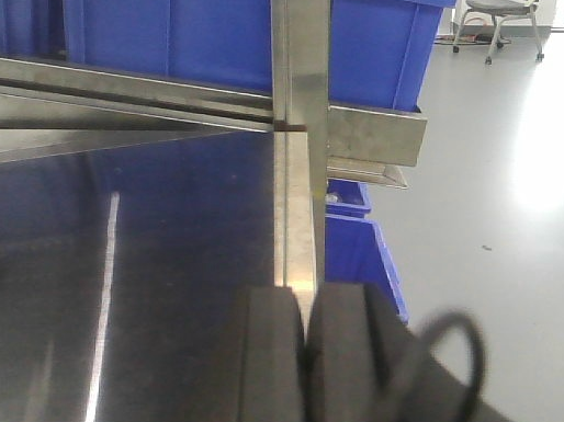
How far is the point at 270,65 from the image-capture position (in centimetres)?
65.4

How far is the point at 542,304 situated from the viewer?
1464mm

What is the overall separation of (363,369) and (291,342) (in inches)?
0.52

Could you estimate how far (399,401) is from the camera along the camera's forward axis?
0.264ft

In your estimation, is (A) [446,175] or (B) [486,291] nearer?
(B) [486,291]

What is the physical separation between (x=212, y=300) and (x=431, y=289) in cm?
127.3

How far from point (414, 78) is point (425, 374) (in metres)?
0.62

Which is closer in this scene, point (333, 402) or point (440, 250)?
point (333, 402)

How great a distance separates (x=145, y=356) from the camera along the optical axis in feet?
0.99

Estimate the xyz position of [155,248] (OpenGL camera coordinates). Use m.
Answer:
(-0.091, -0.026, -0.398)

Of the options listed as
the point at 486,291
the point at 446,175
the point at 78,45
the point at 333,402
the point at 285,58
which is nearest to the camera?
the point at 333,402

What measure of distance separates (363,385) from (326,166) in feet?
1.83

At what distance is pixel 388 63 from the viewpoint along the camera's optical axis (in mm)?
645

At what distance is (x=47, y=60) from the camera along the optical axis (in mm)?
653

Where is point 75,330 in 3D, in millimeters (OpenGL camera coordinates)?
(-117, -68, -322)

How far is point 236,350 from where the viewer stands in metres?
0.09

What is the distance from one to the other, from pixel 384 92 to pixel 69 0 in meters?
0.39

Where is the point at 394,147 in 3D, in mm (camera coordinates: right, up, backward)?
(140, 79, -663)

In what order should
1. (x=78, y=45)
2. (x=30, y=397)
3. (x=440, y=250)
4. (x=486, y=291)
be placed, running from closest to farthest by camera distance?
1. (x=30, y=397)
2. (x=78, y=45)
3. (x=486, y=291)
4. (x=440, y=250)

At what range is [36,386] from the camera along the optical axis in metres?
0.28

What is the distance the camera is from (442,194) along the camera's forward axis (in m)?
2.02

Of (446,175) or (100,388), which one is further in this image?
(446,175)

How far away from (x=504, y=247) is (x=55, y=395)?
164.6 centimetres
